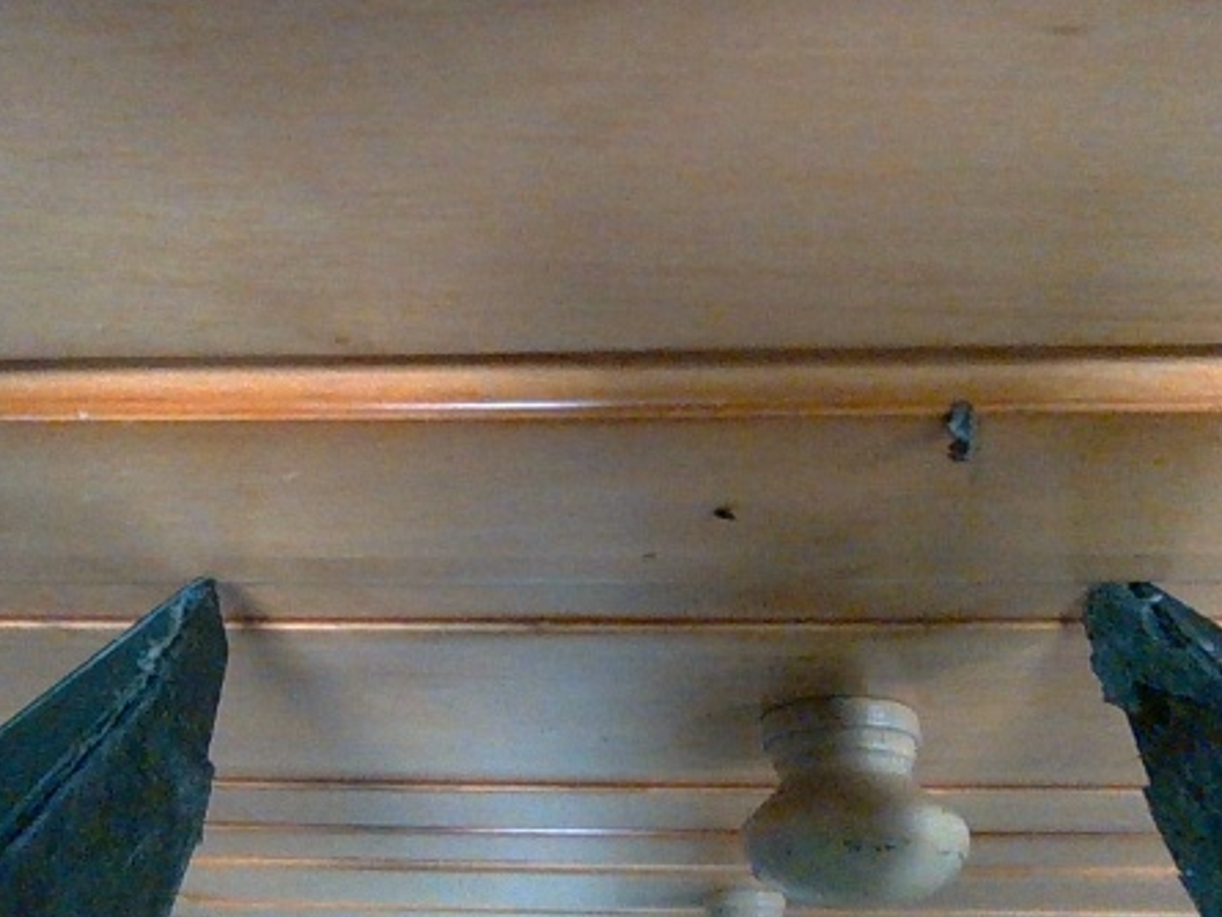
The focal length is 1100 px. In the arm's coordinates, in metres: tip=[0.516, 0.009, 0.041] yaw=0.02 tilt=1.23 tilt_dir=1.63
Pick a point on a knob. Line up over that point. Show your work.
Knob: pixel (858, 825)
Where the gripper would land: (647, 601)
Error right in the image ≈ 0.021 m
Error up in the image ≈ -0.012 m
Image right, in the arm's axes = (cos(yaw), sin(yaw)) = (cos(0.02), sin(0.02)) = (1.000, 0.020)
Image up, in the arm's axes = (-sin(yaw), cos(yaw)) = (-0.020, 1.000)
Move = error right × image right + error up × image up = 0.021 × (1.000, 0.020) + (-0.012) × (-0.020, 1.000) = (0.021, -0.012) m
Target = tip + move = (0.516, 0.009) + (0.021, -0.012) = (0.537, -0.003) m
Length of the move = √(0.021² + (-0.012)²) = 0.024 m
Lined up before moving (within 0.02 m)? 0.024 ≥ 0.02, so no
